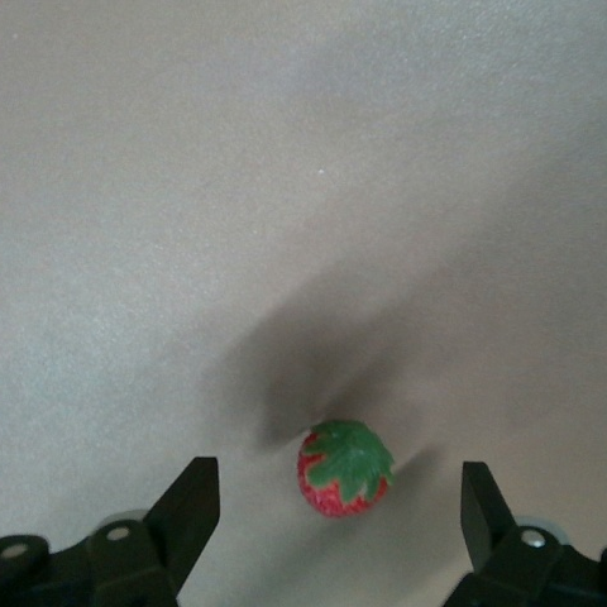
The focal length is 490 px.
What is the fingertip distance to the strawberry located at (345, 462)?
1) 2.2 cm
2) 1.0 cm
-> 1) 2.2 cm
